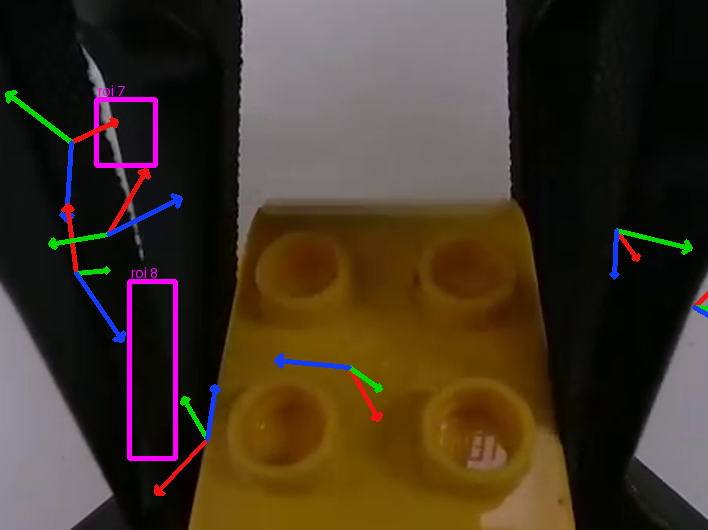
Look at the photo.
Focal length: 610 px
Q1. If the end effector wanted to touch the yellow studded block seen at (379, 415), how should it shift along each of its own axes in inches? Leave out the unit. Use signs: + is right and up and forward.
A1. +0.0, +1.3, -0.9

